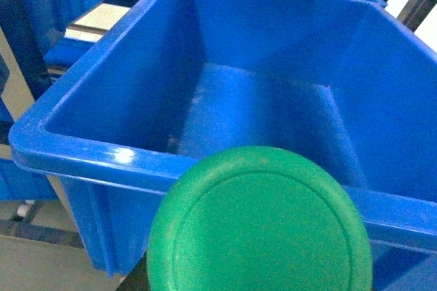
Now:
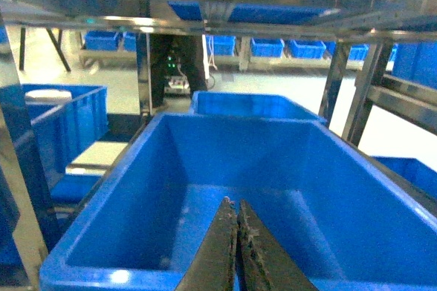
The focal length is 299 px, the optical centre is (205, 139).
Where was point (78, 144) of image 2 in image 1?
[81, 0]
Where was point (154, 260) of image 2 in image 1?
[161, 140]
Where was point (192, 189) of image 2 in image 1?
[208, 67]
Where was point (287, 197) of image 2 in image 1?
[315, 91]
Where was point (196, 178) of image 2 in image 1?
[215, 55]
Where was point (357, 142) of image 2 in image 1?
hidden
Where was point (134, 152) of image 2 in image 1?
[146, 4]
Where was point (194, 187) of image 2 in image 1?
[211, 65]
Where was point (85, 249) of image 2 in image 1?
[74, 113]
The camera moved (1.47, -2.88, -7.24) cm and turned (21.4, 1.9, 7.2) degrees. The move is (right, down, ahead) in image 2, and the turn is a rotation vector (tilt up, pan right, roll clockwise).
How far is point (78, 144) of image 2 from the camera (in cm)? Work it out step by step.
Same point in image 1: (81, 0)
Lens distortion: small
Corrected for the turn = (81, 0) rotated by (-21.4, -1.9, -7.2) degrees = (72, 135)
Disparity in y = 135 - 144 = -9 px, too small to triangulate
Depth ≈ 83.3 cm
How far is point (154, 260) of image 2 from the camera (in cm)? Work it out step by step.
Same point in image 1: (161, 140)
Lens distortion: small
Corrected for the turn = (161, 140) rotated by (-21.4, -1.9, -7.2) degrees = (155, 264)
Disparity in y = 264 - 260 = 4 px, too small to triangulate
Depth ≈ 47.1 cm
